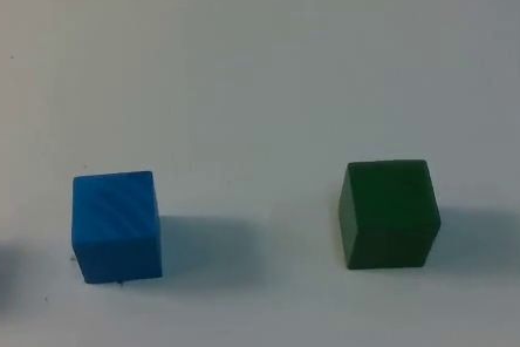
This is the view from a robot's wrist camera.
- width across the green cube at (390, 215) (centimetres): 6.4
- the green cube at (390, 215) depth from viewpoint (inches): 16.5
